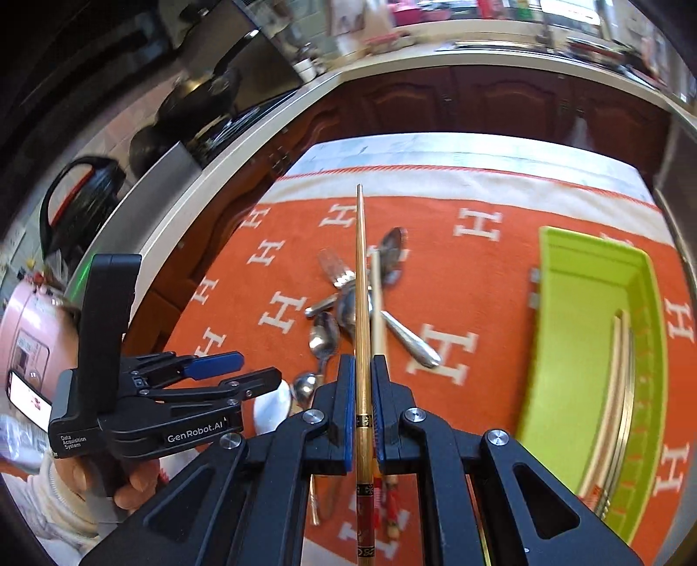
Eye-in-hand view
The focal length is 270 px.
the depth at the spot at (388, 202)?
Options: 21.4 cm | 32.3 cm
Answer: 32.3 cm
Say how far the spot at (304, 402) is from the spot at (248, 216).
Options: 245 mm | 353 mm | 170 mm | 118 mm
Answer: 353 mm
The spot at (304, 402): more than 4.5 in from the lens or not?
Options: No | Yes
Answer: Yes
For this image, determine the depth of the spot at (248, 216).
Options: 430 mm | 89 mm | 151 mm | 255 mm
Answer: 430 mm
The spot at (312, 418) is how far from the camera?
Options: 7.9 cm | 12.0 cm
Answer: 7.9 cm
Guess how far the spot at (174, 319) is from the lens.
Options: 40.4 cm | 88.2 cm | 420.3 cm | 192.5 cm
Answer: 40.4 cm
